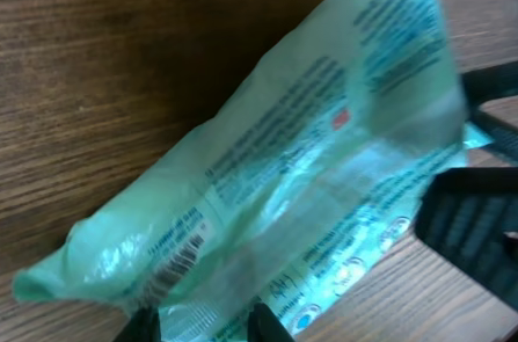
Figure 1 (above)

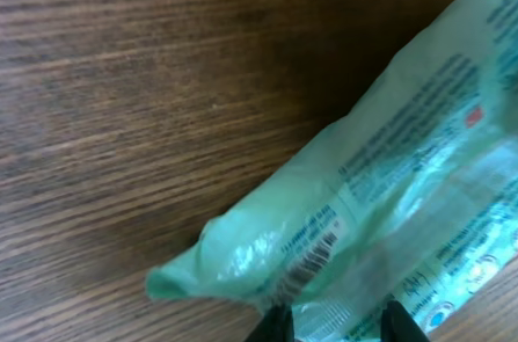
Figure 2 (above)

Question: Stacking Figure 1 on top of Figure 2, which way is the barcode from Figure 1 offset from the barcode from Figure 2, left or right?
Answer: left

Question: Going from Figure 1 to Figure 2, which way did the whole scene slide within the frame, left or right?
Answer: right

